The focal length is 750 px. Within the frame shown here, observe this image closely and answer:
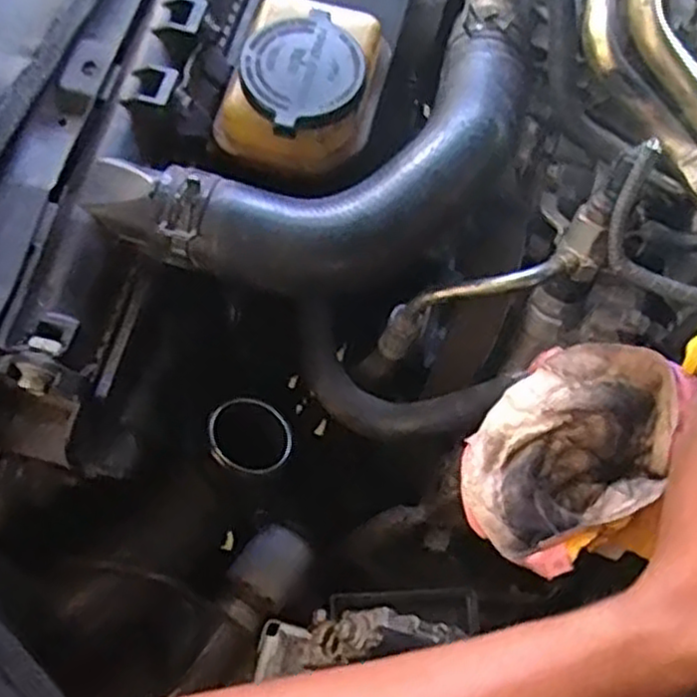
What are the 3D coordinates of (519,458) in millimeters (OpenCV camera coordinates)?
(83, 54, 364)

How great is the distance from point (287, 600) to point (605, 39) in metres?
0.409

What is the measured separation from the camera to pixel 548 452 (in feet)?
1.199

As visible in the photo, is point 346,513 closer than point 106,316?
No

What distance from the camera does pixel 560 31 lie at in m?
0.420

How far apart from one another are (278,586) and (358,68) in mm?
355

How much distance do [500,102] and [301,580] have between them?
0.350 metres

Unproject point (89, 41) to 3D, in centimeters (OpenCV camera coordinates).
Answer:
(-15.0, -17.8, 43.2)

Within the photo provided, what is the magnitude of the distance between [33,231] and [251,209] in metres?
0.112

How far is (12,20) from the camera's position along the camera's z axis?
42.5cm

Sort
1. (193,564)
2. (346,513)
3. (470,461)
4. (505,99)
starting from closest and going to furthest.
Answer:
(470,461)
(505,99)
(193,564)
(346,513)

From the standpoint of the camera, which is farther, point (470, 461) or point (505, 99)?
point (505, 99)

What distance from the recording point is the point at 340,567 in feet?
1.760

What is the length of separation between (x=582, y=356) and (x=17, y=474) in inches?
12.61

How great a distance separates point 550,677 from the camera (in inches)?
9.72

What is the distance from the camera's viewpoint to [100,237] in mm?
376

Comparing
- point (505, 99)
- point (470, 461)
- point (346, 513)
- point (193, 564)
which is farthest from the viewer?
point (346, 513)

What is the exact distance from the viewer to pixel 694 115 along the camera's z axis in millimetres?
388

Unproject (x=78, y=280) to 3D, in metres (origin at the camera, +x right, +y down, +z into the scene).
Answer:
(-0.134, -0.034, 0.369)

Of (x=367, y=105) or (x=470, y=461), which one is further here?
(x=367, y=105)

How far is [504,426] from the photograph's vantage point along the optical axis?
36.9cm

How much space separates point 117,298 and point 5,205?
0.236 ft

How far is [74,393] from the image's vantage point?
0.356m
